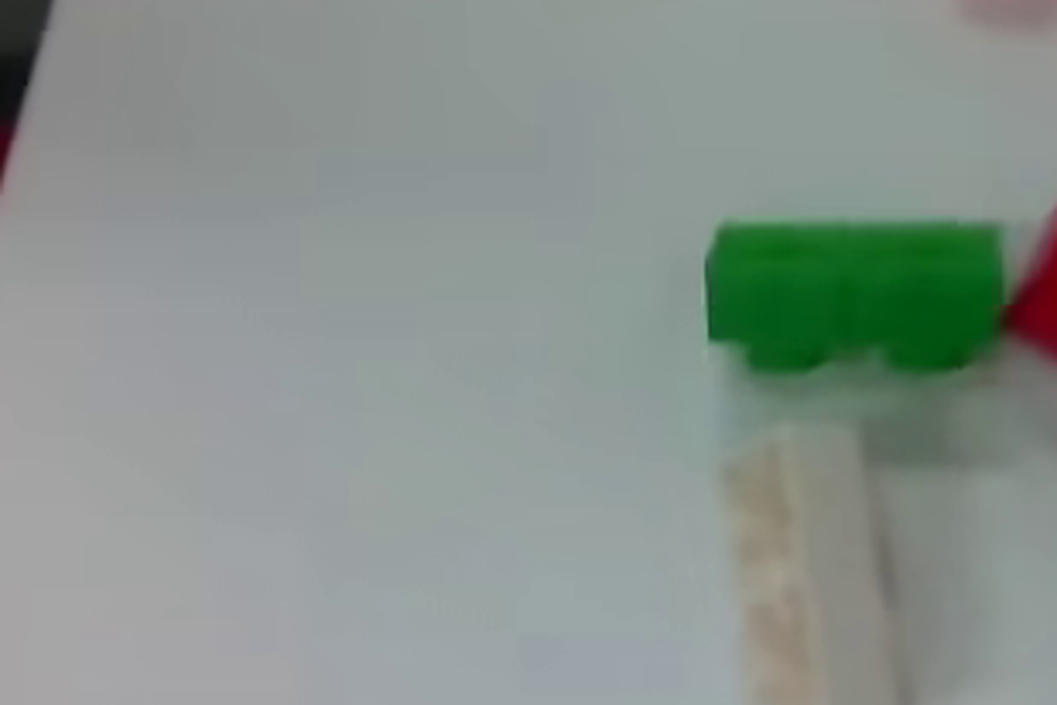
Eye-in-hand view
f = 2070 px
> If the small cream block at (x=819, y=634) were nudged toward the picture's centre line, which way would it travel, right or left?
left
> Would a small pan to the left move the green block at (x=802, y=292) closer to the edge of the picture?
yes
